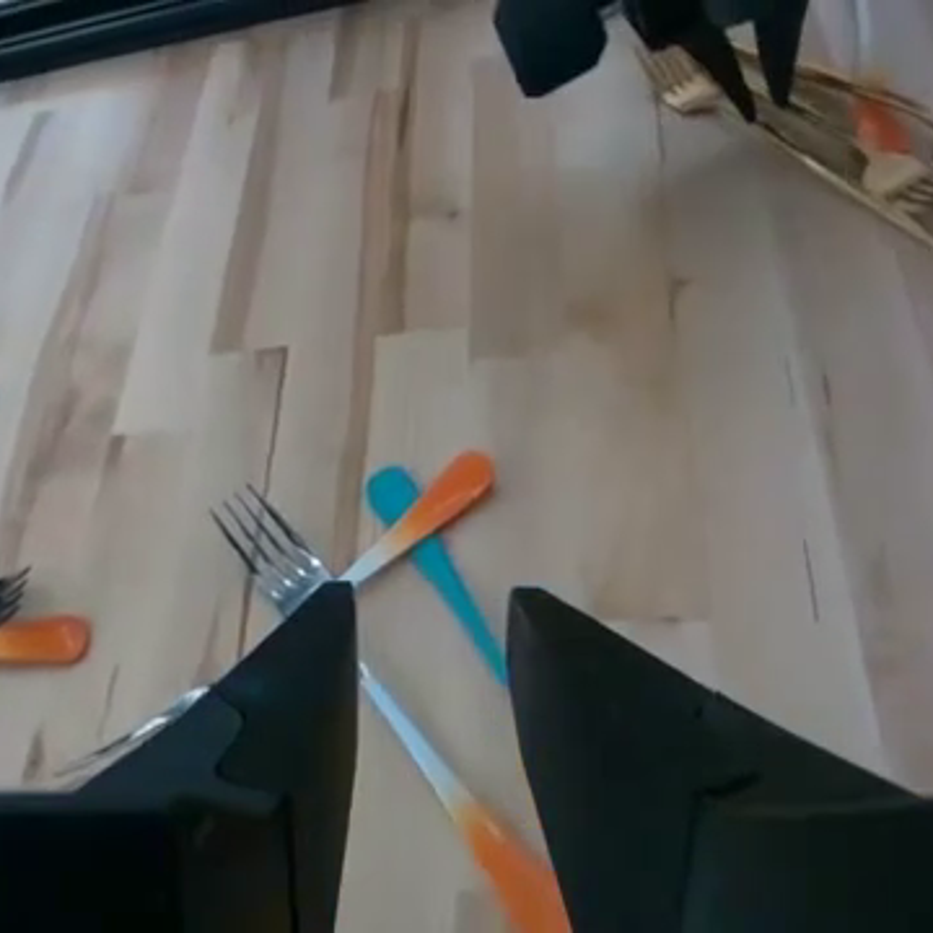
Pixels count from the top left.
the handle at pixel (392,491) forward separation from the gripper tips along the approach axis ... 232 mm
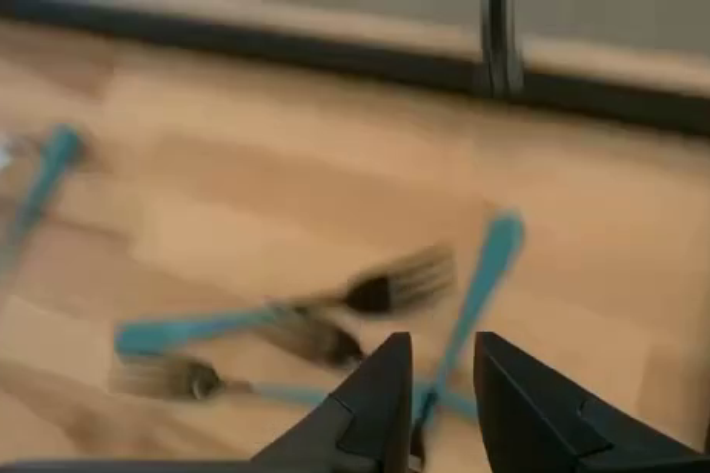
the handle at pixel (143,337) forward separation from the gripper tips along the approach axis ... 157 mm
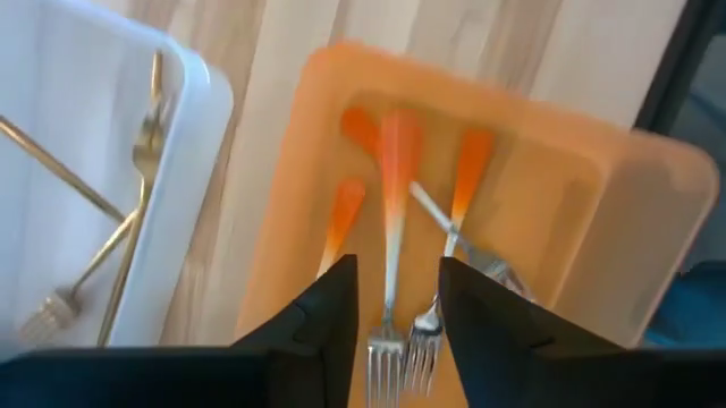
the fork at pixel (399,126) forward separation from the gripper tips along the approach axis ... 131 mm
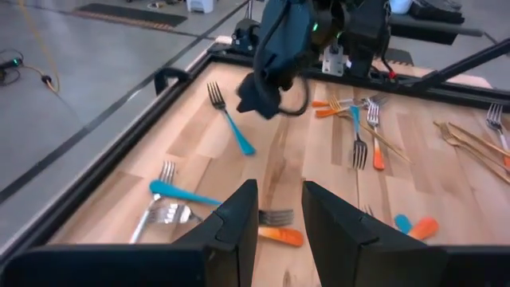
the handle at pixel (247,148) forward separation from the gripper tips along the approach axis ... 308 mm
